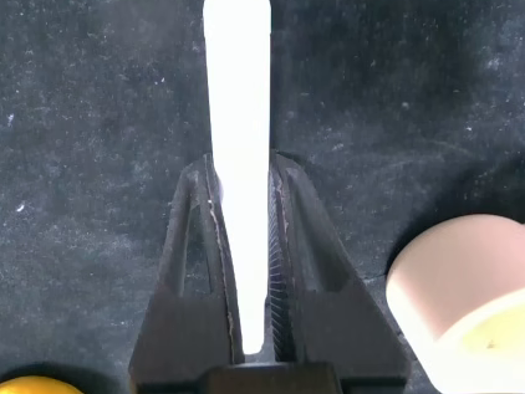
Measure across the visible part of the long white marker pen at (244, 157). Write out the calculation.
True span ≈ 1.5 cm
Edge pixels: (213, 157), (268, 157)
Span in the image = 268 - 213 = 55 px
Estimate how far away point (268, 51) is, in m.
0.10
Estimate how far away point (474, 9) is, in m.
0.10
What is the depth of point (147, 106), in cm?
11.2
